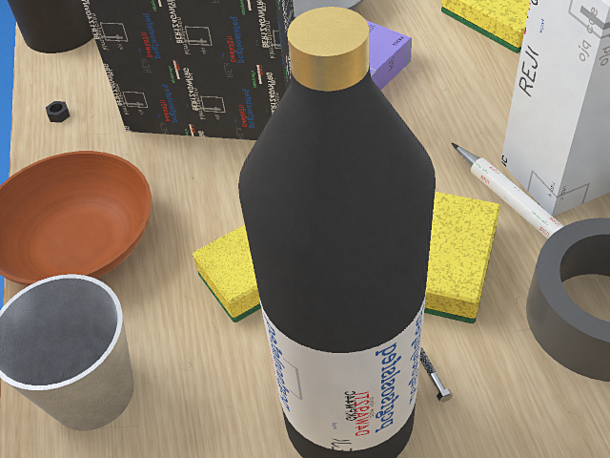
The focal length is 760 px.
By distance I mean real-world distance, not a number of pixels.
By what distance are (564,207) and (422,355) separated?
18.3cm

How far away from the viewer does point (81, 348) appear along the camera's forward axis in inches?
21.59

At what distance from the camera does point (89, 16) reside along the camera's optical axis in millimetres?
617

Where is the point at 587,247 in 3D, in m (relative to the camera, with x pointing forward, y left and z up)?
(0.549, -0.205, -0.013)

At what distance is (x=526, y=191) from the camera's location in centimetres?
63.4

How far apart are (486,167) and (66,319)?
1.160 feet

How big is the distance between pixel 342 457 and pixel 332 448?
1.2cm

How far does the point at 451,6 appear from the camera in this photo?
30.87 inches

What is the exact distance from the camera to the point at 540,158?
1.954 feet

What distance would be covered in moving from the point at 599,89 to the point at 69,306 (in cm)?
39.2

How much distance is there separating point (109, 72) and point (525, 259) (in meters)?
0.384

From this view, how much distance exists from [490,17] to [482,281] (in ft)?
1.068

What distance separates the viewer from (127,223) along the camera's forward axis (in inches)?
24.87

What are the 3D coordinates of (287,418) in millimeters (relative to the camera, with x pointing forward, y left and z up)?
(476, 11, -119)

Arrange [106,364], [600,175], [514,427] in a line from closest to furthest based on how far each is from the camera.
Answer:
1. [106,364]
2. [514,427]
3. [600,175]

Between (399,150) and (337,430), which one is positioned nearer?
(399,150)

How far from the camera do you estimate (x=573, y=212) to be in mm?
616

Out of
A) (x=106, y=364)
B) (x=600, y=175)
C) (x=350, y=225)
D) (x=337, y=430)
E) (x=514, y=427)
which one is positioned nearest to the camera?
(x=350, y=225)

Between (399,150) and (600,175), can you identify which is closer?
(399,150)

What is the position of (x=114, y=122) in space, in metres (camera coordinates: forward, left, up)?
(0.725, 0.182, 0.102)

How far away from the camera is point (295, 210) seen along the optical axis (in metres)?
0.307

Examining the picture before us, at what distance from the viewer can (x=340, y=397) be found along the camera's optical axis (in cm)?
40.6
